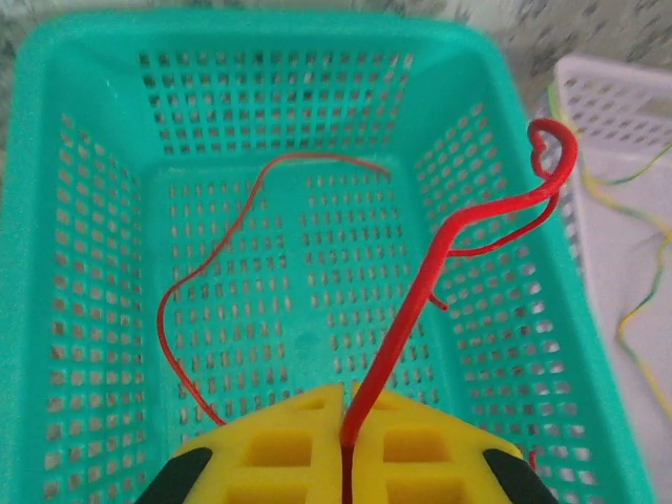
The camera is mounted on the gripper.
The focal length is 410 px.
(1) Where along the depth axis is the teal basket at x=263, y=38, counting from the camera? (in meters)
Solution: approx. 0.228 m
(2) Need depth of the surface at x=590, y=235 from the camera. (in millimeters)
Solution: approx. 343 mm
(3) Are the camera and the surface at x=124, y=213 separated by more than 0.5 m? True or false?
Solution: false
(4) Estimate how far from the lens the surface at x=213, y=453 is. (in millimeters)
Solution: approx. 63 mm
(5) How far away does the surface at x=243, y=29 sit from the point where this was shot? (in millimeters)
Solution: approx. 223 mm
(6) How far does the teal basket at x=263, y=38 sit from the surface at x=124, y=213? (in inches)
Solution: approx. 5.2 in
